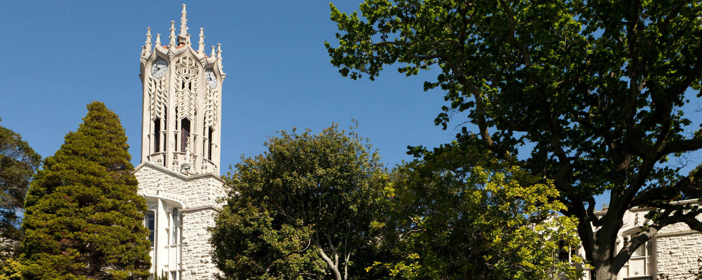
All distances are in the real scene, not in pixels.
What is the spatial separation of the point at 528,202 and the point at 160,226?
66.4 ft

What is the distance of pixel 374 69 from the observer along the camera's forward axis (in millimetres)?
17895

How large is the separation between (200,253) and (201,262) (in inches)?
15.1

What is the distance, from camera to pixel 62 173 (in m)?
26.9

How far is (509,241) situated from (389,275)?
573cm

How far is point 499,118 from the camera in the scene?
661 inches

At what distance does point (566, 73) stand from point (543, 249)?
4605mm

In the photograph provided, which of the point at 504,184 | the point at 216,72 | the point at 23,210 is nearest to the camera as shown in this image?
the point at 504,184

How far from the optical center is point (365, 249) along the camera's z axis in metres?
22.5

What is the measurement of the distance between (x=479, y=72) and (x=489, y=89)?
0.63 m

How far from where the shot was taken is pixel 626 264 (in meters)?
27.4

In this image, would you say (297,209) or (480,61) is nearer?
(480,61)

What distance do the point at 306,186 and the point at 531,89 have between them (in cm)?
918

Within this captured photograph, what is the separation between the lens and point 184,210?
31.2m

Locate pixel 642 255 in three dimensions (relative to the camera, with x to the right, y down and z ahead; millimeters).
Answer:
(11992, 4758, 27113)

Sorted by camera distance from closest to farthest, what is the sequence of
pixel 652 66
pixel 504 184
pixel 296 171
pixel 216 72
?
pixel 652 66 < pixel 504 184 < pixel 296 171 < pixel 216 72

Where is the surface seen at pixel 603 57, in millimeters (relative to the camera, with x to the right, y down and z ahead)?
(5615, -1834, 14706)

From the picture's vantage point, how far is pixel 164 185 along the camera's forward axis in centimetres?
3227

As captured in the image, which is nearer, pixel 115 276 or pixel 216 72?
pixel 115 276

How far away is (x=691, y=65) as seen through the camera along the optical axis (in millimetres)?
14917

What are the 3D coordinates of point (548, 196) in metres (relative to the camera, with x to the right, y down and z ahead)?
(5.33, 1.53, 17.79)

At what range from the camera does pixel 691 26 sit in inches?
569

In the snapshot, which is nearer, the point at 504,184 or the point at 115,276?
the point at 504,184
